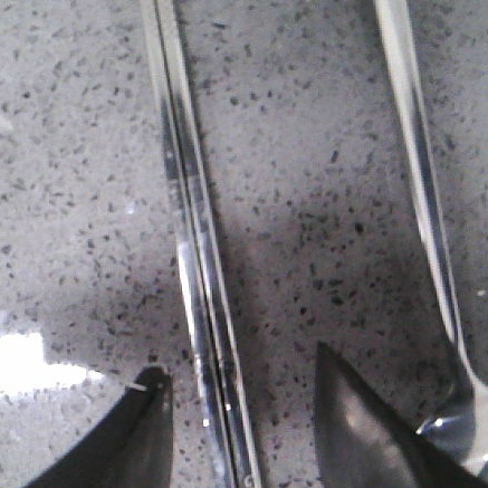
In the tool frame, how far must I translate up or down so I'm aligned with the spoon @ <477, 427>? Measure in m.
Down by 0.027 metres.
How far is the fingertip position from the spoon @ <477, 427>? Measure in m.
0.075 metres.
